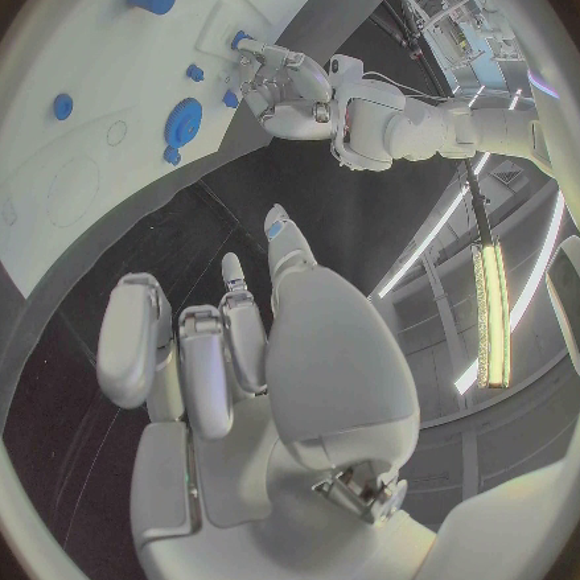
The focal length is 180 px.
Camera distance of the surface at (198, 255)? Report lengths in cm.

82.2

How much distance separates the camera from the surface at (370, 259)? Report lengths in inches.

48.8

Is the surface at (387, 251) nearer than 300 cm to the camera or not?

yes

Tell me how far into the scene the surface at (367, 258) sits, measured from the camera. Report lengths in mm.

1234

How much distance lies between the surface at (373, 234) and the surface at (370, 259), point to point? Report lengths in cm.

15.5

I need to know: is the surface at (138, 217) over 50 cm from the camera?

no

